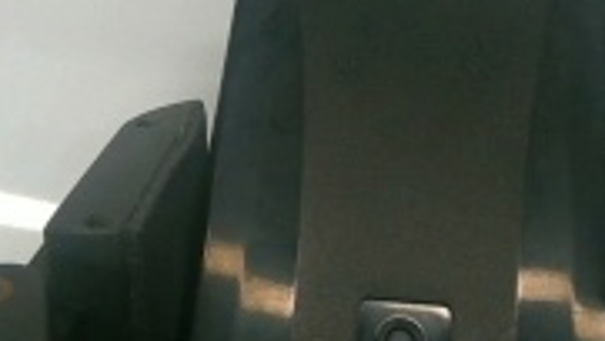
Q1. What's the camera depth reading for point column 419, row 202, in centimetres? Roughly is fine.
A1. The distance from the camera to point column 419, row 202 comes out to 8 centimeters.

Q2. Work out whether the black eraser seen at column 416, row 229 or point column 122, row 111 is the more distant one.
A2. Measured from the camera, the farther of the black eraser seen at column 416, row 229 and point column 122, row 111 is point column 122, row 111.

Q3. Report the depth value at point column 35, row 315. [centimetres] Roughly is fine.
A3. Point column 35, row 315 has a depth from the camera of 6 centimeters.

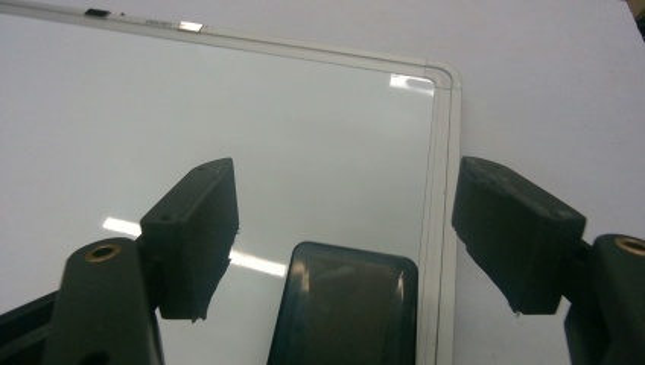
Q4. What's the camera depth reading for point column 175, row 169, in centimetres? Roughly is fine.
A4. The distance from the camera to point column 175, row 169 comes out to 19 centimeters.

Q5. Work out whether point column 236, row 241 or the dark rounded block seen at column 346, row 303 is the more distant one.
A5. Measured from the camera, the farther of point column 236, row 241 and the dark rounded block seen at column 346, row 303 is point column 236, row 241.

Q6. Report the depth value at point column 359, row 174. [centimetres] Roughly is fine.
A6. Point column 359, row 174 has a depth from the camera of 19 centimeters.

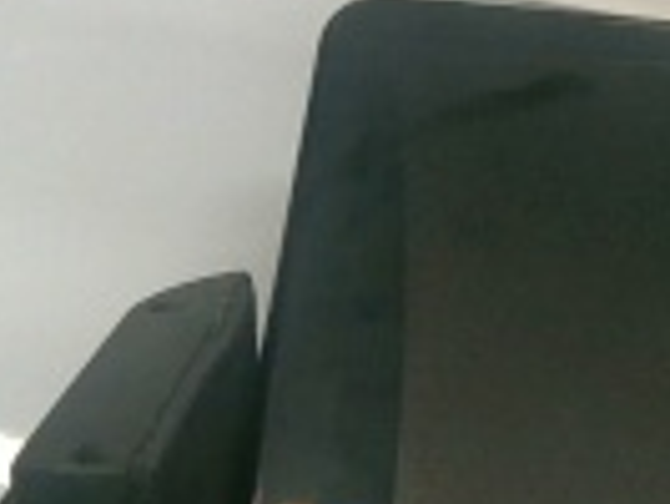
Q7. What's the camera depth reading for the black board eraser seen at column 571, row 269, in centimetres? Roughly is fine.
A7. The distance from the camera to the black board eraser seen at column 571, row 269 comes out to 8 centimeters.

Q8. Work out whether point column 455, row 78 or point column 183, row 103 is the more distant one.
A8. Measured from the camera, the farther of point column 455, row 78 and point column 183, row 103 is point column 183, row 103.

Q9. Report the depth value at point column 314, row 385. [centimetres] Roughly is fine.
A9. Point column 314, row 385 has a depth from the camera of 8 centimeters.

